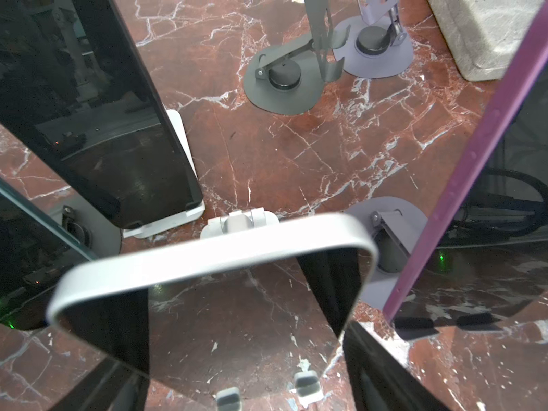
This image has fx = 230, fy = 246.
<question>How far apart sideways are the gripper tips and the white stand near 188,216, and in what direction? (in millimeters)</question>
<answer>Left: 51mm</answer>
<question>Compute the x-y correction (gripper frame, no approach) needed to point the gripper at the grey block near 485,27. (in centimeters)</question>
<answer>Right: 20.9cm and up: 12.7cm</answer>
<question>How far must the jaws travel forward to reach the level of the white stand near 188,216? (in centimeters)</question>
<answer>10.4cm</answer>
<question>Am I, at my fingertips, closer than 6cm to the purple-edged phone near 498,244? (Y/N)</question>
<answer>N</answer>
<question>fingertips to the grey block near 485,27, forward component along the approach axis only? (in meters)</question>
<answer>0.186m</answer>
